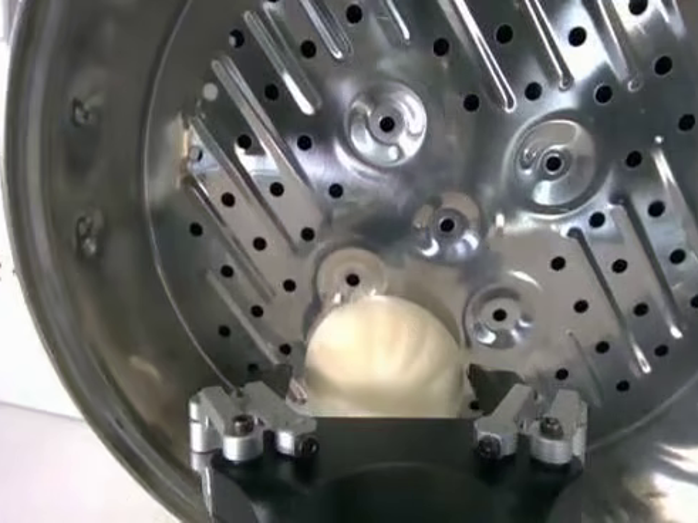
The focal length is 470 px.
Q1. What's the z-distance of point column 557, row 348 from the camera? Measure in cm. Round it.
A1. 23 centimetres, roughly.

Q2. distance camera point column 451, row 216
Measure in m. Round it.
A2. Point column 451, row 216 sits about 0.21 metres away.

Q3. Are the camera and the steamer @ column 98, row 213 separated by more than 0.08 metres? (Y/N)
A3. Y

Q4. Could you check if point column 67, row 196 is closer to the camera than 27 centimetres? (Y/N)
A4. Y

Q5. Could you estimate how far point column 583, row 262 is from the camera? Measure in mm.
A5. 209 millimetres or so.

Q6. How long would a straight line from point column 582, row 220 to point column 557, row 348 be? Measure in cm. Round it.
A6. 7 centimetres or so.

